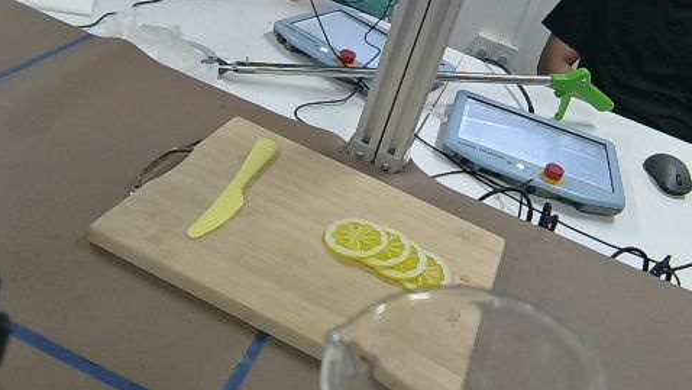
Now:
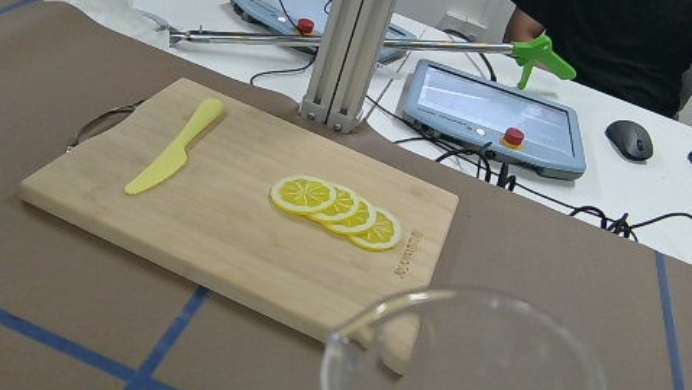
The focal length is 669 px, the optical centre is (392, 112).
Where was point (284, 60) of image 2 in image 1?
[326, 90]
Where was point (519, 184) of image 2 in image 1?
[560, 222]
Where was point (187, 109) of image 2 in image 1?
[242, 149]
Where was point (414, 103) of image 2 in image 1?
[454, 136]
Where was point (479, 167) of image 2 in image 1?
[521, 204]
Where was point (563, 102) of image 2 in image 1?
[601, 134]
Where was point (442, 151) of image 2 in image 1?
[484, 187]
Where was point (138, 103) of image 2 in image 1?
[195, 143]
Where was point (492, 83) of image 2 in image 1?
[531, 115]
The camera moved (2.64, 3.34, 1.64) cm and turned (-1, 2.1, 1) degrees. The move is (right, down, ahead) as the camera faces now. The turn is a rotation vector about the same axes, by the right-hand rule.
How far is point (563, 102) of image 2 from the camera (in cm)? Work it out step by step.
In image 1: (601, 134)
Lens distortion: small
With the camera's turn undone = (601, 134) rotated by (1, -2.1, -1) degrees = (575, 119)
Disparity in y = 119 − 102 = 17 px
Pixels from centre = 119 − 112 = 7 px
Depth = (focal length × move down − pixels from centre × move ahead) ÷ disparity = (669 × 3.34 − 7 × 1.64) ÷ 17 = (2234.46 − 11.48) ÷ 17 = 2222.98 ÷ 17 = 130.8 cm
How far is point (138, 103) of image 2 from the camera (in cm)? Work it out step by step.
In image 1: (195, 143)
Lens distortion: small
With the camera's turn undone = (195, 143) rotated by (1, -2.1, -1) degrees = (169, 135)
Disparity in y = 135 − 103 = 32 px
Pixels from centre = 135 − 112 = 23 px
Depth = (focal length × move down − pixels from centre × move ahead) ÷ disparity = (669 × 3.34 − 23 × 1.64) ÷ 32 = (2234.46 − 37.72) ÷ 32 = 2196.74 ÷ 32 = 68.6 cm
